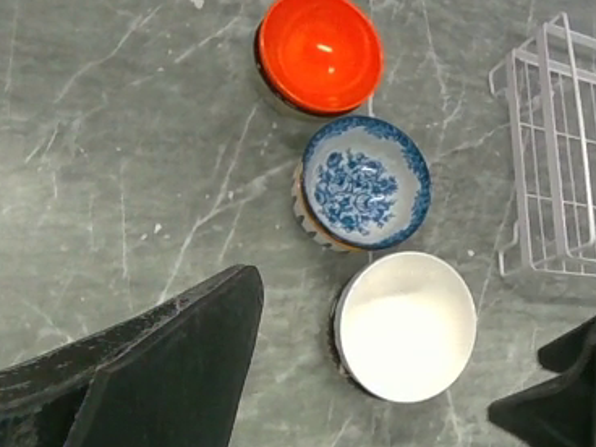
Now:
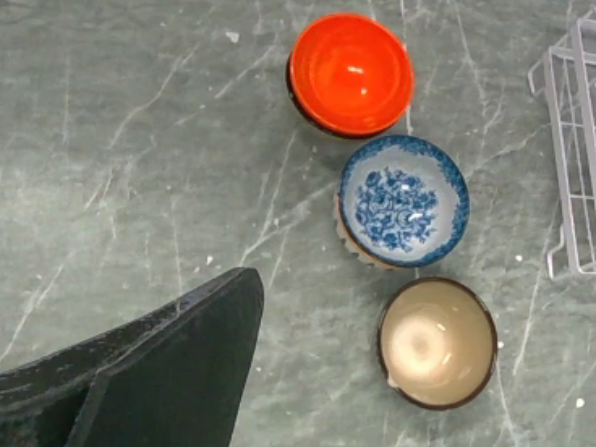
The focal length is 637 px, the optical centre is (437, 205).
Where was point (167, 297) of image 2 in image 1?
[110, 264]
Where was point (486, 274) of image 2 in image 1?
hidden
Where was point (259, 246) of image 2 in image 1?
[211, 219]
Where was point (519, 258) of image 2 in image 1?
[470, 253]
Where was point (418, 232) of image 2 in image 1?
[376, 217]
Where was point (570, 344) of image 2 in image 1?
[516, 341]
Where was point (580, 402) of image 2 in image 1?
hidden
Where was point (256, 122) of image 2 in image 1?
[216, 91]
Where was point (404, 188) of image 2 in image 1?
[364, 172]
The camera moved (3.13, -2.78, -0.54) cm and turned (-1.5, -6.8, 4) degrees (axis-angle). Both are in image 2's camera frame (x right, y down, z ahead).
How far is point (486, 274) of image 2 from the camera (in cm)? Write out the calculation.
In image 1: hidden, so can't triangulate
Estimated depth ≈ 65.0 cm
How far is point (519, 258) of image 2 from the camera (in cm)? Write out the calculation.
In image 1: (470, 253)
Lens distortion: small
With the camera's turn undone = (470, 253) rotated by (1.5, 6.8, -4) degrees = (549, 232)
Parallax in x = 549 - 519 = 30 px
Pixels from centre = 549 - 437 = 112 px
Depth = (focal length × move right - pixels from centre × move ahead) / parallax = (637 × 3.13 - 112 × (-0.54)) / 30 = (1993.81 - (-60.48)) / 30 = 2054.29 / 30 = 68.5 cm
